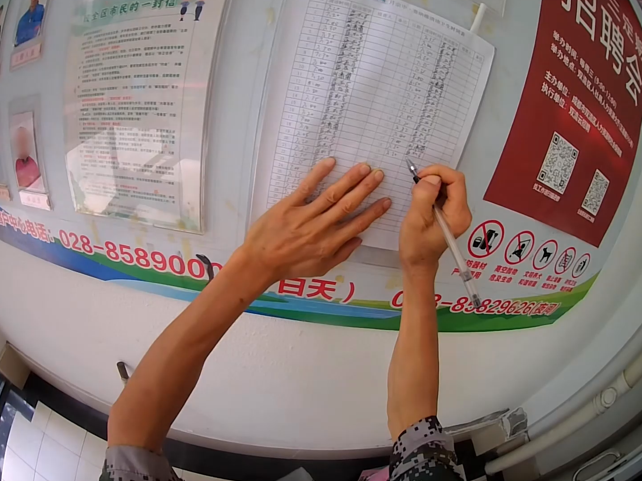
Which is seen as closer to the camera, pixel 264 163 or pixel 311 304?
pixel 264 163

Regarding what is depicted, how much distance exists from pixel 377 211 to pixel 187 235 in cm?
23.1

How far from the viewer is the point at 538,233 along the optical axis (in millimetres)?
334

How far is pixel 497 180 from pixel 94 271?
2.047ft

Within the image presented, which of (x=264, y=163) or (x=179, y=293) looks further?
(x=179, y=293)

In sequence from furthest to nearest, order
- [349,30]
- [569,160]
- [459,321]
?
[459,321]
[569,160]
[349,30]

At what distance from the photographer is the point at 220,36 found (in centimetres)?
19.0

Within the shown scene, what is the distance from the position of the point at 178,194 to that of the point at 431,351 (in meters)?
0.36

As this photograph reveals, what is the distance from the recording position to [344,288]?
374 mm

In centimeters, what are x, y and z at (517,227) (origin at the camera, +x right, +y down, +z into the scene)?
(29.0, -1.8, 32.8)

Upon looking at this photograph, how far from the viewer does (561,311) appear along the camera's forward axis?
18.40 inches

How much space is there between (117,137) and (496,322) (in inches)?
26.88

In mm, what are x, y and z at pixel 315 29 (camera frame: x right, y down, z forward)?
(-5, -187, 190)

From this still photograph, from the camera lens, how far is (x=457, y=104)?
0.759ft

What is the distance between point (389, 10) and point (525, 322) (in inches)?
24.96

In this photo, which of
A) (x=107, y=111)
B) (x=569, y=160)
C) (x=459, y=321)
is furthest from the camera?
(x=459, y=321)

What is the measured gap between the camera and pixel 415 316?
30.2cm

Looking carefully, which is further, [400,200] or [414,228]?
[400,200]

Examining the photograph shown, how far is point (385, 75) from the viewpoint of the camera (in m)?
0.21

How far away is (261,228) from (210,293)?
3.45 inches

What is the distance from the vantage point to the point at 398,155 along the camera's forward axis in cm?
26.4

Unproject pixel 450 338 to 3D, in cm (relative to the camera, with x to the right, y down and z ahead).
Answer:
(37.3, 28.2, 69.1)

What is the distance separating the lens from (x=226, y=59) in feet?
0.68
